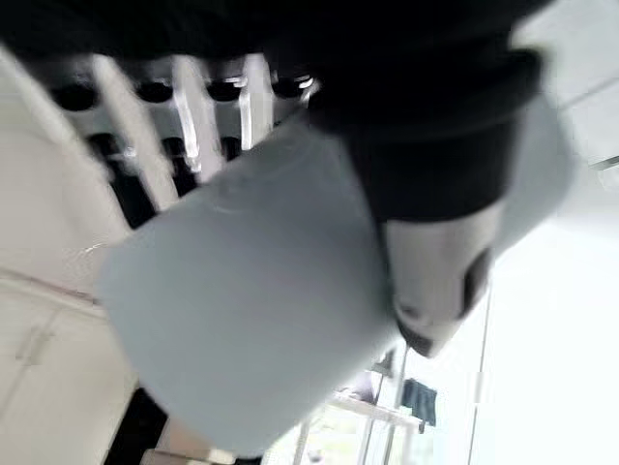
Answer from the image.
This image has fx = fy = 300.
distance camera to the spot at pixel <147, 296> - 8.6 centimetres
closer: the spot at pixel <440, 235> or the spot at pixel <298, 228> - the spot at pixel <440, 235>
deeper of the spot at pixel <365, 352> and the spot at pixel <288, 54> - the spot at pixel <365, 352>
which farther the spot at pixel <395, 161> vs the spot at pixel <391, 328> - the spot at pixel <391, 328>
range the spot at pixel <298, 228> to the spot at pixel <440, 235> - 4.0 centimetres
